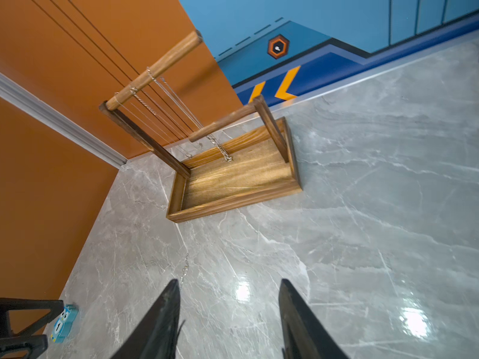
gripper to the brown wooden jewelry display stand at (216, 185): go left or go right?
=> left
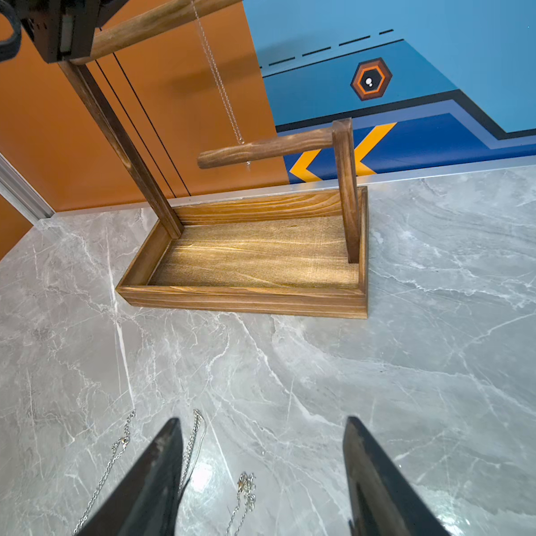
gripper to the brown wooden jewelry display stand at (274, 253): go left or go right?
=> right
